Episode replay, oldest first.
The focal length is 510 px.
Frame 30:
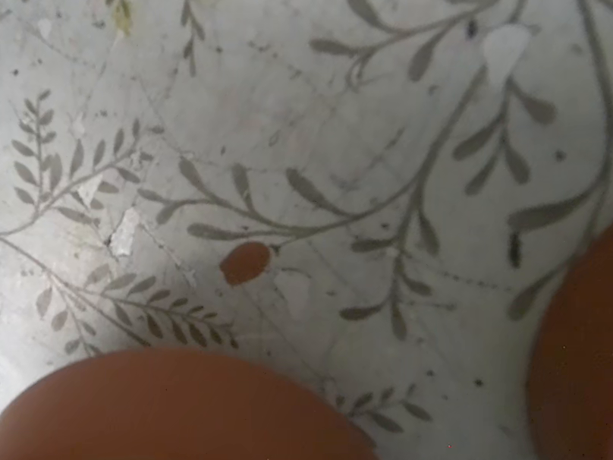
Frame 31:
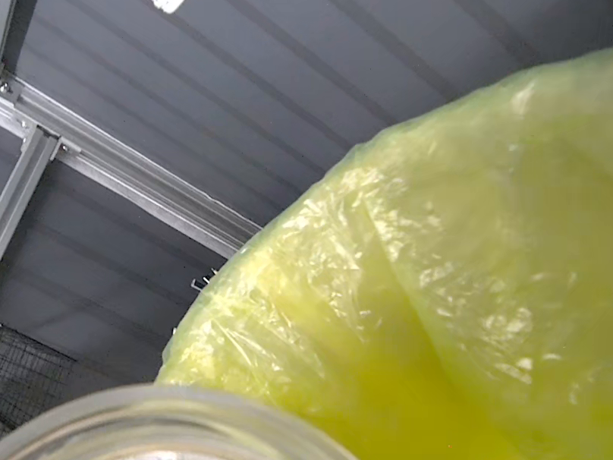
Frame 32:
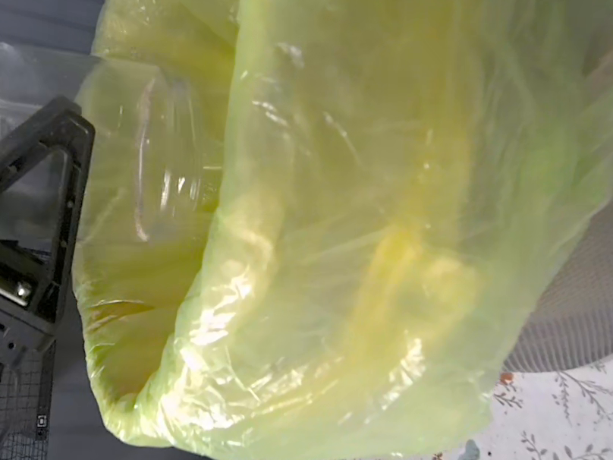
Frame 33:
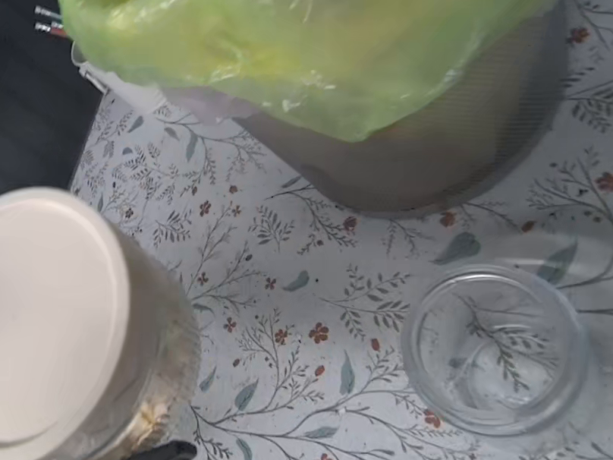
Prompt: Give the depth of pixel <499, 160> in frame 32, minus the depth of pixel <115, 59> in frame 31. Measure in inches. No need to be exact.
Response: -12 in.

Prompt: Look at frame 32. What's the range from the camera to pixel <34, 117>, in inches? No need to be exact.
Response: 7 in.

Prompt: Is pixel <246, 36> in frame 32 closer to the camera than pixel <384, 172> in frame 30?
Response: No.

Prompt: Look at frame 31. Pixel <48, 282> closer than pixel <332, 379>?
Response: No.

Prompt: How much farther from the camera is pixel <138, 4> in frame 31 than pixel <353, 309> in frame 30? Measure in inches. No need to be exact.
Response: 11 in.

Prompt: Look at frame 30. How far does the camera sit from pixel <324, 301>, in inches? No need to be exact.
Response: 4 in.

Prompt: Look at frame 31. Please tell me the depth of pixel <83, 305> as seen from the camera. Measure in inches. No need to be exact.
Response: 23 in.

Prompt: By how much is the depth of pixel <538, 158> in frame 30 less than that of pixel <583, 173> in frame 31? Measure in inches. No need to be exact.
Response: 2 in.

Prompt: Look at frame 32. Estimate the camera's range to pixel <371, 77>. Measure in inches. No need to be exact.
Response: 5 in.

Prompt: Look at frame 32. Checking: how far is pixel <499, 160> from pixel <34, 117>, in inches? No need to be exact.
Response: 6 in.

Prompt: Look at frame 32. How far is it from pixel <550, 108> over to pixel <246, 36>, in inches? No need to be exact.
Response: 3 in.

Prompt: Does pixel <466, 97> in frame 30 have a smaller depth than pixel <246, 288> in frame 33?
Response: Yes.

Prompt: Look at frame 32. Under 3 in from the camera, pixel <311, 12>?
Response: No.

